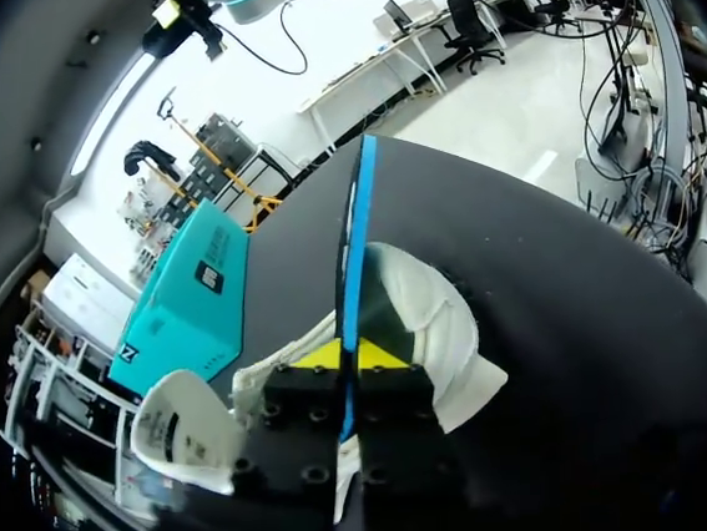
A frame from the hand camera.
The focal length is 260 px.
Prompt: For the log: distance between the spot at pixel (149, 105) and the spot at pixel (297, 291) (metres)? Answer in a sentence.
Response: It comes to 3.20 m.

Prompt: How far does the spot at pixel (212, 182) lie from the point of view of this shot (metres)? Tell me briefly.
Response: Somewhere near 2.29 m.

Prompt: What is the distance between the camera and the spot at pixel (149, 105) (metres)? Tell me briefly.
Response: Looks like 1.84 m.

Prompt: What is the depth separation between the spot at pixel (543, 350) and the spot at pixel (297, 291), the farther of the two (metres)? Tell me briefly.
Response: Close to 0.22 m.

